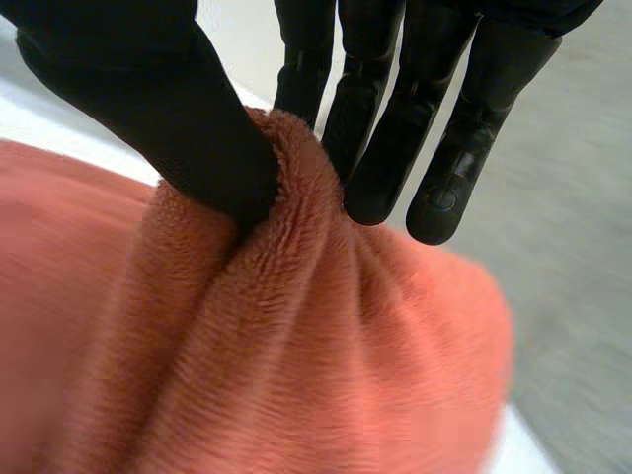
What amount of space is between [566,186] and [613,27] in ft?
0.750

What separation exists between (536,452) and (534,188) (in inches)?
14.16

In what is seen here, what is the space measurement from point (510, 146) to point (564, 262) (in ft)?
0.614

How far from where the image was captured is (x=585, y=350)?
0.496 m

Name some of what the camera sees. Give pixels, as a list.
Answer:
- fuzzy towel (297, 375)

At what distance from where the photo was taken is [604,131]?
0.521m

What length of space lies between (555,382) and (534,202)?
0.806 ft

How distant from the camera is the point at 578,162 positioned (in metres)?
0.532

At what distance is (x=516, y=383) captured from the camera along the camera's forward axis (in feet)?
1.749

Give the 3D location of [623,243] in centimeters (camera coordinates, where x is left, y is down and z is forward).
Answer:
(-39.6, 1.2, 49.0)

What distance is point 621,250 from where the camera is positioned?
491 millimetres

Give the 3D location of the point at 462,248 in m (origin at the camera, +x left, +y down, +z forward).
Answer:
(-0.233, 0.023, 0.604)

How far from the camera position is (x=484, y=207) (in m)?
0.595

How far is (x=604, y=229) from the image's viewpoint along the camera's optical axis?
504mm

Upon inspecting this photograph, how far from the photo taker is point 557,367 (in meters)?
0.510
